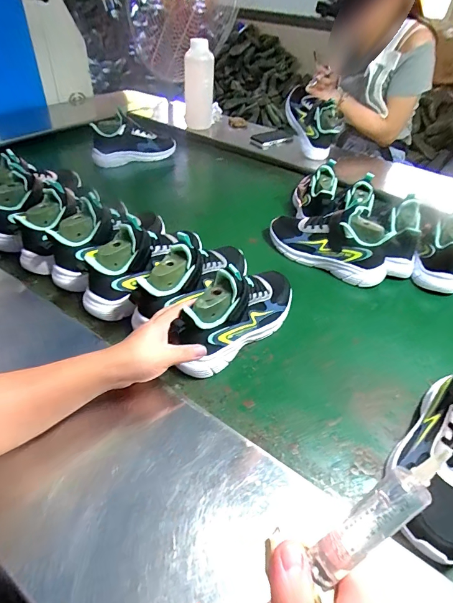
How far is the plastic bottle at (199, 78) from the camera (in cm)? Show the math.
Edge pixels: (199, 37), (199, 130)
Actual size across the view: about 30.0 cm
Apparent size = 130 - 37 = 93 px
Focal length: about 350 px
Distance from the camera = focal length * actual size / apparent size = 350 * 30.0 / 93 = 112.9 cm
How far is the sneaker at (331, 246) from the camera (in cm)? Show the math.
Edge pixels: (270, 222), (386, 269)
Actual size across the view: about 26.0 cm
Apparent size = sqrt((386 - 270)^2 + (269 - 222)^2) = 125 px
Distance from the camera = focal length * actual size / apparent size = 350 * 26.0 / 125 = 72.8 cm
